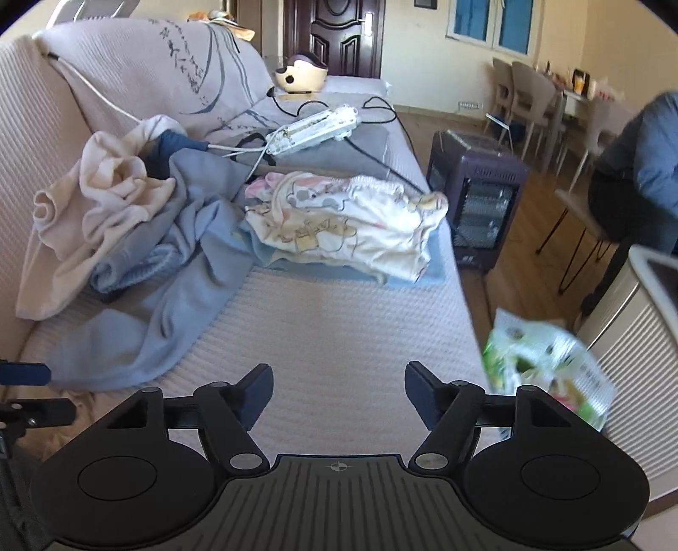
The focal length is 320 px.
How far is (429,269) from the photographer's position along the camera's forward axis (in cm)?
38.0

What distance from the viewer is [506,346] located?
46.2 cm

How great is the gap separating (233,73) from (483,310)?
128.8cm

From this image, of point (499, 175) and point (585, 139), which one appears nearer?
point (499, 175)

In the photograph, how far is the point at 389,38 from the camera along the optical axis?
7.947ft

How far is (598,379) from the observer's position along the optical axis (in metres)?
0.394

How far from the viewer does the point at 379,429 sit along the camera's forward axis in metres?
0.267

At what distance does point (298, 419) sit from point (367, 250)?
20.8cm

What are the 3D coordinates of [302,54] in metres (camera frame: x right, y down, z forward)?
(-0.190, -1.180, 1.225)

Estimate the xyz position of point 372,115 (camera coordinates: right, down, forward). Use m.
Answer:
(0.123, -0.701, 1.097)

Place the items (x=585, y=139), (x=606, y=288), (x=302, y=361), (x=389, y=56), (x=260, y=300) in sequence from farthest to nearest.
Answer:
(x=389, y=56) > (x=585, y=139) > (x=606, y=288) > (x=260, y=300) > (x=302, y=361)

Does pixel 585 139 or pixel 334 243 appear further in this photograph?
pixel 585 139

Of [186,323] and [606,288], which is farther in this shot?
[606,288]

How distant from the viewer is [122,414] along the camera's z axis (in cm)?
6.7

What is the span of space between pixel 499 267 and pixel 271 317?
3.331ft

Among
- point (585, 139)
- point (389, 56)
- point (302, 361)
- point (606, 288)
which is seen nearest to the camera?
point (302, 361)

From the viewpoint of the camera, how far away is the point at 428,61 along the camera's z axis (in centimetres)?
252.9

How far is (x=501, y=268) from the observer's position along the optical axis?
1086 millimetres

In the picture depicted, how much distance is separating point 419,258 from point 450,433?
33.0cm

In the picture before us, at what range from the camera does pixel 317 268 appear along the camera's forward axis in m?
0.386

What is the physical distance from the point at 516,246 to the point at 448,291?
3.372 feet

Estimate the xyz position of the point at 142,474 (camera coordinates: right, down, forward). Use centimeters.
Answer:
(-4.0, 3.6, 4.7)

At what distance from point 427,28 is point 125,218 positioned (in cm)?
344.9
